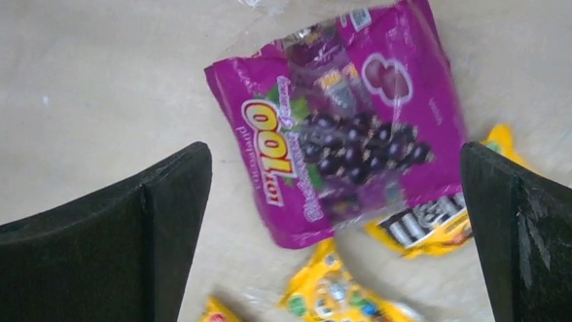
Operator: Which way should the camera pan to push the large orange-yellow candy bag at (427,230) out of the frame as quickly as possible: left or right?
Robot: Left
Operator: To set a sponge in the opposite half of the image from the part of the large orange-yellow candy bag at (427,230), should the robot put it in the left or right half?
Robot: Left
